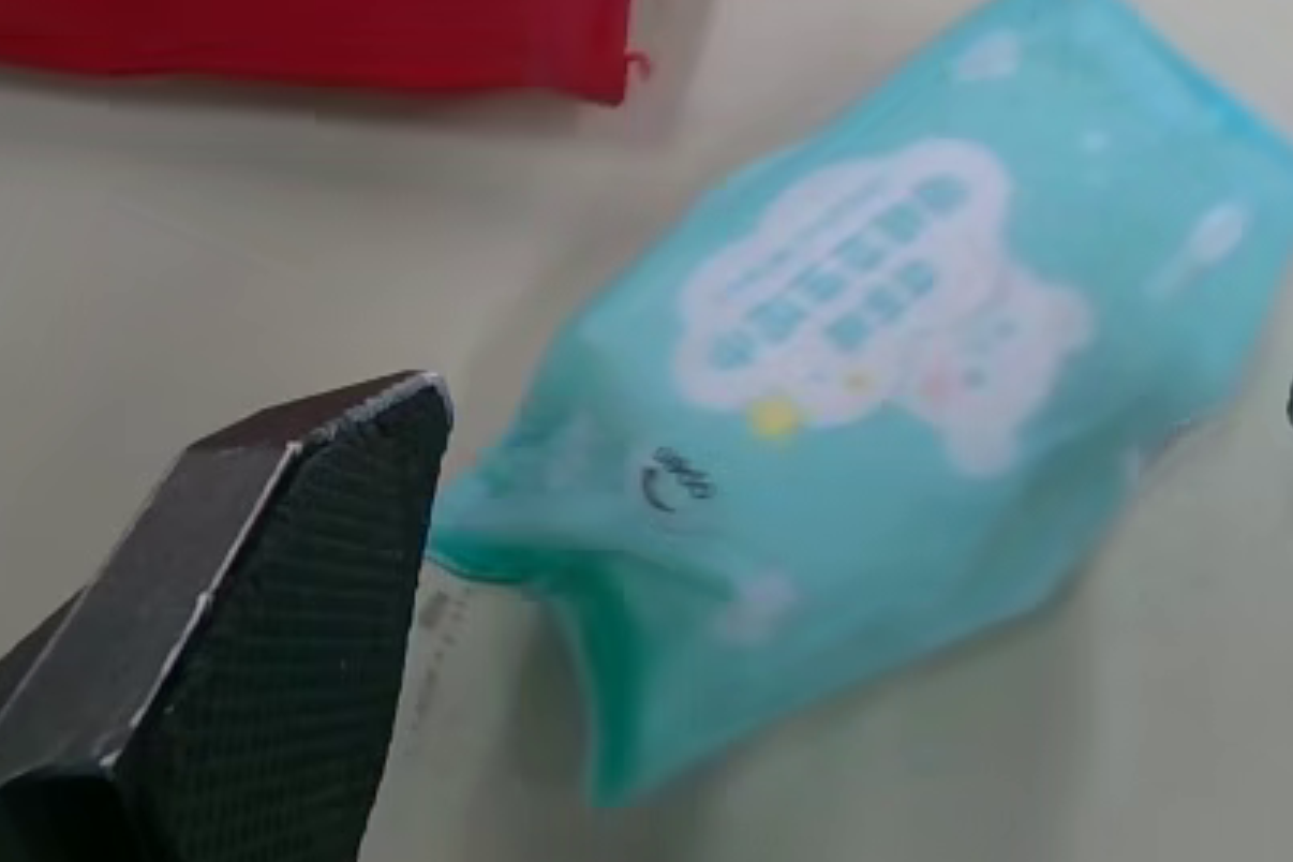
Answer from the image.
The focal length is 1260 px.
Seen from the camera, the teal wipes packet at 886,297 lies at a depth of 12.4 centimeters.
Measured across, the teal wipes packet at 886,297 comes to 5.4 centimeters.
